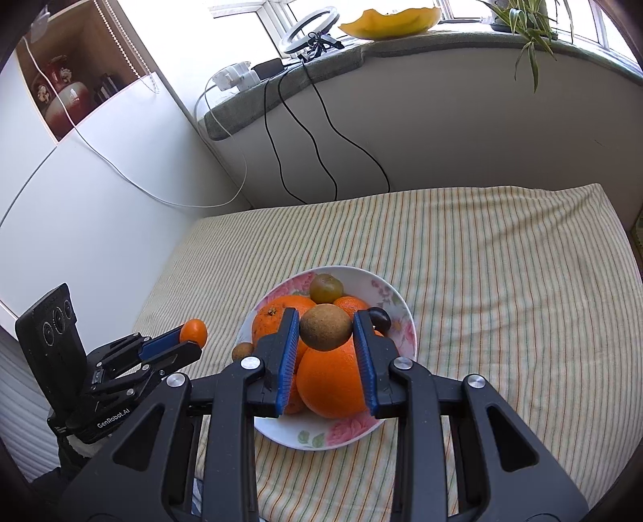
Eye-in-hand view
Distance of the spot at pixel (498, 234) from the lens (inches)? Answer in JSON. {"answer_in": 8.7}
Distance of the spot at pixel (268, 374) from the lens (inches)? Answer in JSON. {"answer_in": 2.9}
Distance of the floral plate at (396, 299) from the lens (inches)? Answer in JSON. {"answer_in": 8.0}
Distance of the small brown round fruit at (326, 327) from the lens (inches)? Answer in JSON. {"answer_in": 4.3}
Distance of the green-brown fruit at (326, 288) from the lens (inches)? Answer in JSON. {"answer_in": 8.8}
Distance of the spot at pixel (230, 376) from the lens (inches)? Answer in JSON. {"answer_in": 2.7}
